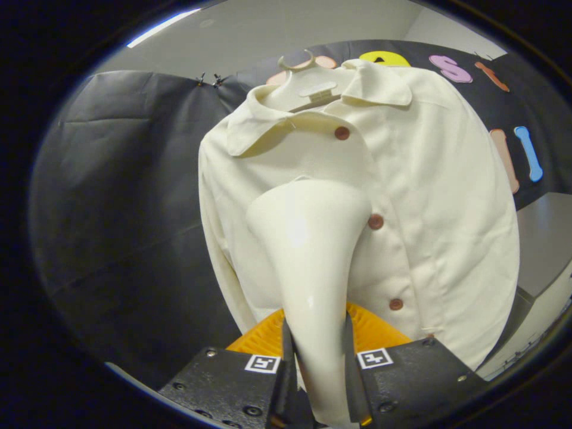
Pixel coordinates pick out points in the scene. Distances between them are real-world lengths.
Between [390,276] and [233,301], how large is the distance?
18.9cm

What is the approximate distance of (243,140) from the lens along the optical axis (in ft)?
0.621

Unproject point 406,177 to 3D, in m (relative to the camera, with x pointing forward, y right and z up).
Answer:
(0.146, 0.107, 0.039)

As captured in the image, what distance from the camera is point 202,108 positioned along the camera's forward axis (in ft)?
1.954

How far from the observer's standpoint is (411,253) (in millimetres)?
144

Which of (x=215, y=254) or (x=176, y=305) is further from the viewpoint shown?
(x=176, y=305)

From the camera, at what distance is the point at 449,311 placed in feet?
0.412

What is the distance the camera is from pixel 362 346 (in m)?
0.067

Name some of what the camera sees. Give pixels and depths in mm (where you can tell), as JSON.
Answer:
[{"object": "dark cloth wall", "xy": [124, 196]}, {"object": "shirt", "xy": [410, 196], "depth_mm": 145}, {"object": "pale hanger", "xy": [314, 83]}, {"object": "grey-topped white cabinet", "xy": [553, 249]}]

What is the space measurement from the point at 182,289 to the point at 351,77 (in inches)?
24.33

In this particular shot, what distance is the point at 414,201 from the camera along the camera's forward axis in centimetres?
14.4

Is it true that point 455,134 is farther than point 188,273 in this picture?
No

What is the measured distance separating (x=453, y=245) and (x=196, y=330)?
2.062 ft

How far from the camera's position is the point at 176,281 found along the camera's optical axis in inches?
17.13

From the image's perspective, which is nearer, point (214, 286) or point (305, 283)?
point (305, 283)

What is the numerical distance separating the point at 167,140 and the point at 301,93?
0.527 metres

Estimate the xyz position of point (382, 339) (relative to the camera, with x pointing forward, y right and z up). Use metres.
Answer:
(0.069, 0.046, -0.075)

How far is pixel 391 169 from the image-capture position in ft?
0.492
